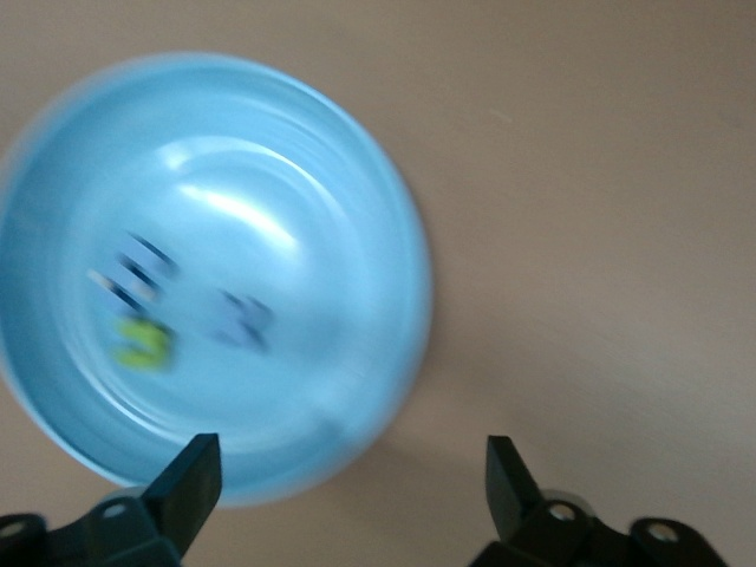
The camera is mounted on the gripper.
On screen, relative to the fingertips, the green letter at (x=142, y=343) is higher.
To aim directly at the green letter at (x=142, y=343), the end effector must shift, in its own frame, up.
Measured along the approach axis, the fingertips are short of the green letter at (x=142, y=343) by 2.4 in.
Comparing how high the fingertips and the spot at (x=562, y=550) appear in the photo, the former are higher.
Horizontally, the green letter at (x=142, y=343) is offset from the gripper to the left.
